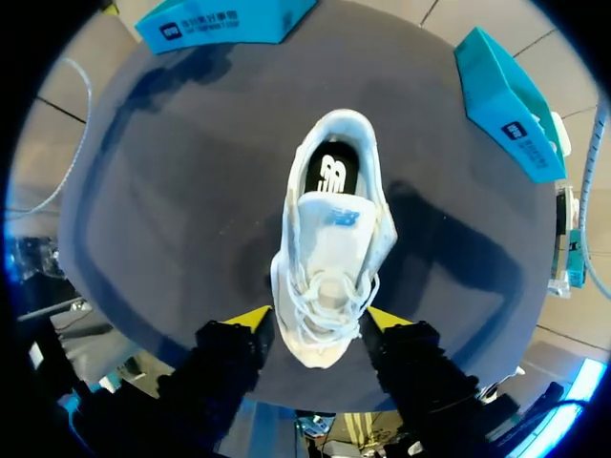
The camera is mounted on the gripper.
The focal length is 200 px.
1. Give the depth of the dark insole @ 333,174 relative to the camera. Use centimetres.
The camera is 18.6cm from the dark insole @ 333,174.
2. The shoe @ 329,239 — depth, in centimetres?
It's roughly 16.6cm from the lens.
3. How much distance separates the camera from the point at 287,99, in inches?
Roughly 10.0in.
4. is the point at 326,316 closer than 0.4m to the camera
Yes
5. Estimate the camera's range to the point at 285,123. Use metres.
The camera is 0.254m from the point at 285,123.
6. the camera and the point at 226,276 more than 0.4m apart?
No
